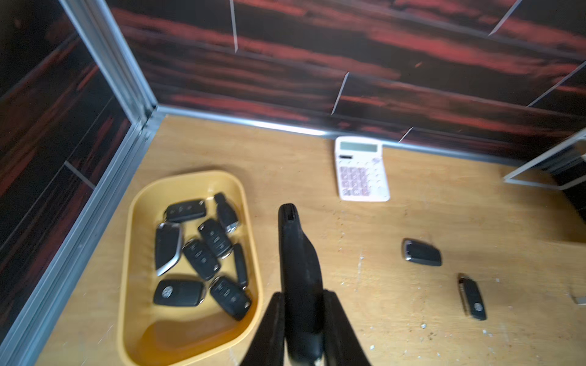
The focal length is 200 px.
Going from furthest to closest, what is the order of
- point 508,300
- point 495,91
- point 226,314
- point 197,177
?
point 495,91
point 508,300
point 197,177
point 226,314

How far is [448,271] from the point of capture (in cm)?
41.4

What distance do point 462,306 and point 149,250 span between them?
559 millimetres

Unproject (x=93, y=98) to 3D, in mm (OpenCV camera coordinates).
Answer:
(-400, -156, 396)

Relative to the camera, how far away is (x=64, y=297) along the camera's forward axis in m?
0.296

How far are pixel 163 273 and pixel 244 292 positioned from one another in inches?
5.05

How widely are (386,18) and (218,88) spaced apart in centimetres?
35.7

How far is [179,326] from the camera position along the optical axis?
293mm

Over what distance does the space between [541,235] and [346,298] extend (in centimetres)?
54.3

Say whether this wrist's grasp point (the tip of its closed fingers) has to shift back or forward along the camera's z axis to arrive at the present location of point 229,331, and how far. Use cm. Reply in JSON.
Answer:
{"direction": "forward", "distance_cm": 19.8}

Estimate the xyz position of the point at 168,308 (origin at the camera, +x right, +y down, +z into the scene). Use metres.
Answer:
(-0.194, 0.169, 0.301)

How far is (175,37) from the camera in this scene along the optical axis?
36.8 centimetres

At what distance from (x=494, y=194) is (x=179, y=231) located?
2.461 feet

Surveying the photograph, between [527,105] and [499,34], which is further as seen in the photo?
[527,105]

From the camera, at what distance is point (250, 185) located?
16.93 inches

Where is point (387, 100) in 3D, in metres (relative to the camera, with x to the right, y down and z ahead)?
(0.209, -0.191, 0.493)

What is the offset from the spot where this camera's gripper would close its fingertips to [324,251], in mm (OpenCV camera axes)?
(46, 67, 294)

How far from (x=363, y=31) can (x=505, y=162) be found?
598 millimetres

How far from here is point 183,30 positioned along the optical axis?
358 millimetres

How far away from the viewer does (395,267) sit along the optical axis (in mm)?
398

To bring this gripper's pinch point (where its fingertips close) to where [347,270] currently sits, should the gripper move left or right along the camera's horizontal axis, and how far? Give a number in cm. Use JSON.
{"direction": "right", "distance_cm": 8.7}

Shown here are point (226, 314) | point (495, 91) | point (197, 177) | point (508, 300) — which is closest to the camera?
point (226, 314)

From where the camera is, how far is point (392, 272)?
39.3 centimetres

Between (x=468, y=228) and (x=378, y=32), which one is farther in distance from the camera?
(x=468, y=228)

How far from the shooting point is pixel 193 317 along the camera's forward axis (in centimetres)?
30.1

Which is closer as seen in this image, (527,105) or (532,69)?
(532,69)

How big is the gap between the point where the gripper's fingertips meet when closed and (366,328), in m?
0.316
